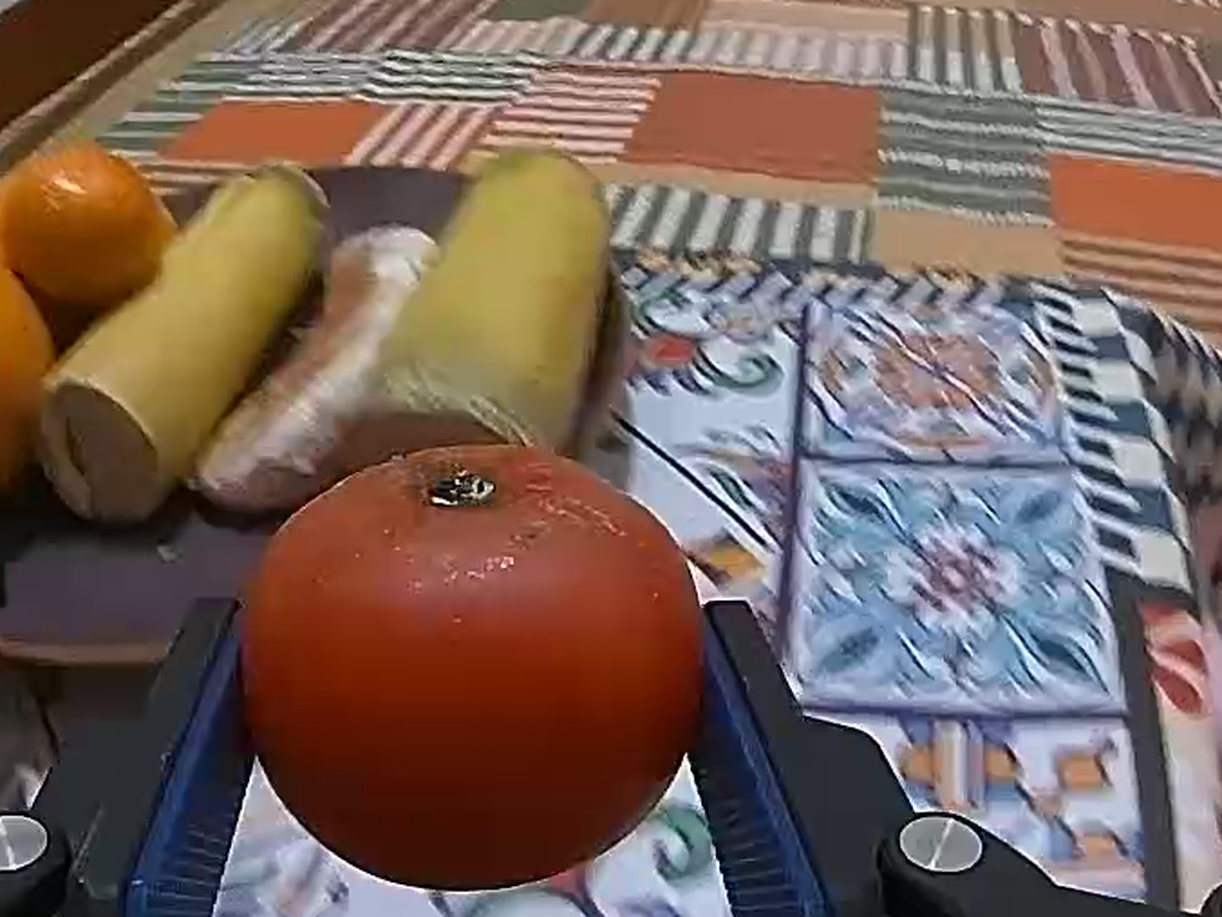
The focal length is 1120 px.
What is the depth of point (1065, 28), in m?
0.909
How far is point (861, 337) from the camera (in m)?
0.276
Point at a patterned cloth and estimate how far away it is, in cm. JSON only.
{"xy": [769, 94], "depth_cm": 84.6}
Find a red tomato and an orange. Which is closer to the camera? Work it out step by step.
Red tomato: pixel (469, 642), depth ~ 10.0 cm
Orange: pixel (76, 217), depth ~ 23.6 cm
Compare the depths: 10.0 < 23.6
Answer: red tomato
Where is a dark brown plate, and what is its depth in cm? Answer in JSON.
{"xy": [87, 594], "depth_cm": 21.7}
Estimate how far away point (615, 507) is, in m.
0.114
